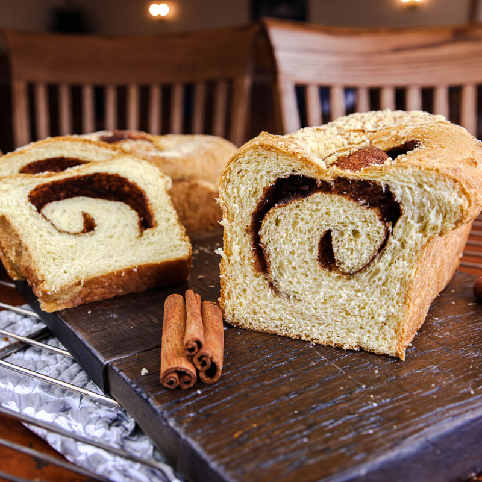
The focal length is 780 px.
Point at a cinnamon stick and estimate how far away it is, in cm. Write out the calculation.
Position in the image: (175, 346)
Edges: (172, 294), (177, 385)
Size in the image = √((177 - 172)² + (385 - 294)²) = 91 px
Real size ≈ 4.7 cm
Depth = focal length × real size / size in the image = 780 × 4.7 / 91 = 40.3 cm
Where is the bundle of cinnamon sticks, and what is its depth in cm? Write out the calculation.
Position in the image: (190, 341)
Edges: (189, 387), (193, 291)
Size in the image = √((193 - 189)² + (387 - 291)²) = 96 px
Real size ≈ 5.0 cm
Depth = focal length × real size / size in the image = 780 × 5.0 / 96 = 40.6 cm
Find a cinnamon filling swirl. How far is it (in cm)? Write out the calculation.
Position in the image: (329, 236)
Edges: (251, 218), (399, 215)
Size in the image = √((399 - 251)² + (218 - 215)²) = 148 px
Real size ≈ 8.2 cm
Depth = focal length × real size / size in the image = 780 × 8.2 / 148 = 43.2 cm
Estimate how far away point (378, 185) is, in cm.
41.5
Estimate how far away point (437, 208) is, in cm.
40.4
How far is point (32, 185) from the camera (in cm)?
50.3
